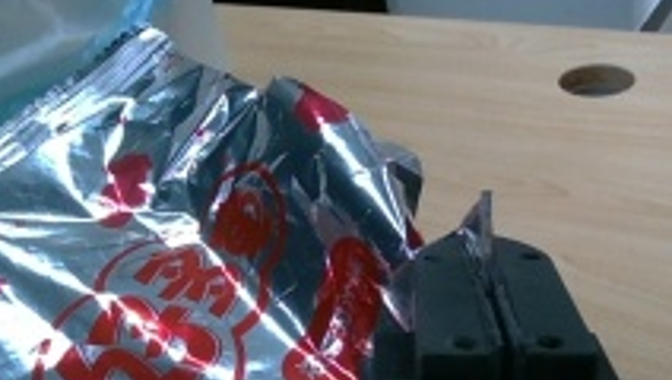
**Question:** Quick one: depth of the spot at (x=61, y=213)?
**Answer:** The camera is 14.1 centimeters from the spot at (x=61, y=213).

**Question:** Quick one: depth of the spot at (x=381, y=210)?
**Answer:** The camera is 12.5 centimeters from the spot at (x=381, y=210).

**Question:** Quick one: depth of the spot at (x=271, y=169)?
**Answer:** The camera is 14.2 centimeters from the spot at (x=271, y=169).

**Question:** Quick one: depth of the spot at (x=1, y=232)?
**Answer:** The camera is 13.5 centimeters from the spot at (x=1, y=232).

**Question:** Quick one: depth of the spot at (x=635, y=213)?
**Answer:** The camera is 32.5 centimeters from the spot at (x=635, y=213).

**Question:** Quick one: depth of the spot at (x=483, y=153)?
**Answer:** The camera is 40.1 centimeters from the spot at (x=483, y=153).

